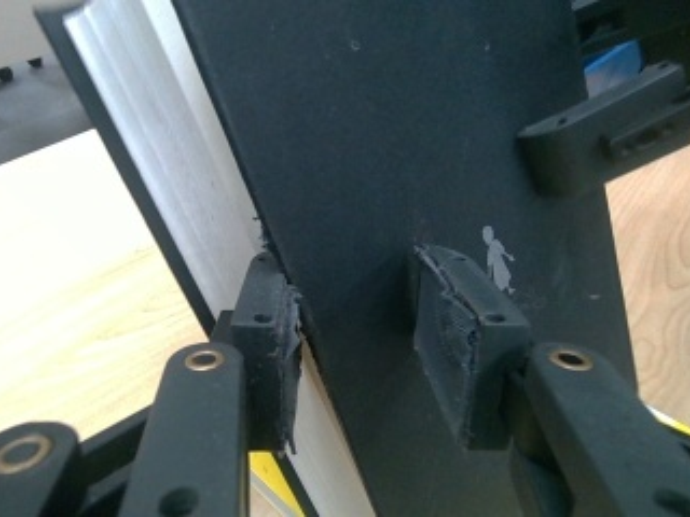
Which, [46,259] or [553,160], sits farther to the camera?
[46,259]

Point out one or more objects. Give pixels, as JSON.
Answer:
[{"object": "cover", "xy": [391, 130]}]

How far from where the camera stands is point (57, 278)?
11.51 inches

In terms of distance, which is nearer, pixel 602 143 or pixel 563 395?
pixel 563 395

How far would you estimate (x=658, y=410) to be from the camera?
0.251 m

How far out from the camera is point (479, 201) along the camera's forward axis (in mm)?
120

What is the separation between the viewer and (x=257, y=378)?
0.233 feet

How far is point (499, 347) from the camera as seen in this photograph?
0.230 ft

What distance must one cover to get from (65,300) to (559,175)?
282 millimetres

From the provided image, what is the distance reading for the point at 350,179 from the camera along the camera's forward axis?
94mm

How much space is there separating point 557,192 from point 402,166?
0.058 metres

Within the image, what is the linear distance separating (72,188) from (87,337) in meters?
0.162

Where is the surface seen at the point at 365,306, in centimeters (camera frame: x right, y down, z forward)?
(0.4, 1.0, 9.7)

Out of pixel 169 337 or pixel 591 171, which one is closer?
pixel 591 171

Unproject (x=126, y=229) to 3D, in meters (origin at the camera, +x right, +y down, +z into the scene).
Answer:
(-0.161, -0.021, 0.331)

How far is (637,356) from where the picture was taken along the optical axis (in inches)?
10.80

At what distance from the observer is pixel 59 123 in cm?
155.5

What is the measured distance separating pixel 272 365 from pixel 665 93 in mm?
130
